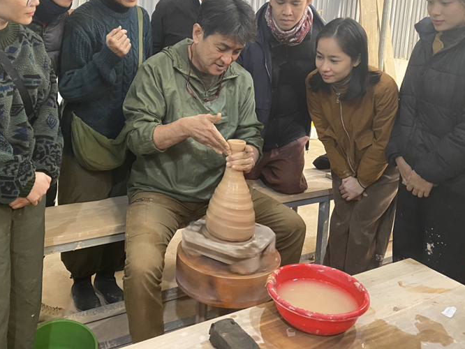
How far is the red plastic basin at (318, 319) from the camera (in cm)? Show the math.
Edges: (271, 297), (369, 297)
Real size ≈ 34.5 cm
Size in pixels = 369 − 271 = 98 px
Focal length ≈ 420 px
Depth = focal length × real size ÷ size in pixels = 420 × 34.5 ÷ 98 = 147.9 cm
